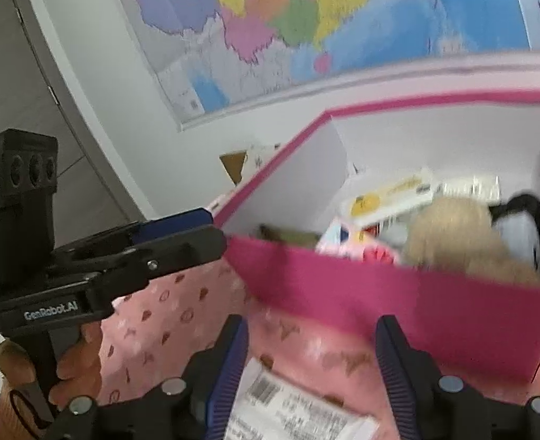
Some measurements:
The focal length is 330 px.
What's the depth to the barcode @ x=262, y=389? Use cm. 24.7cm
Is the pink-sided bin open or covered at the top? The bin is open at the top.
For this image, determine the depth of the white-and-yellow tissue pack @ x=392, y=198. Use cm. 33.9cm
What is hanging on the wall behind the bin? A colorful map
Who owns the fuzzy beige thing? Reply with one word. Unknown
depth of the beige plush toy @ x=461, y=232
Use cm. 18.7cm
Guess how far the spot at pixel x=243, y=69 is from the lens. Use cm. 51.7cm
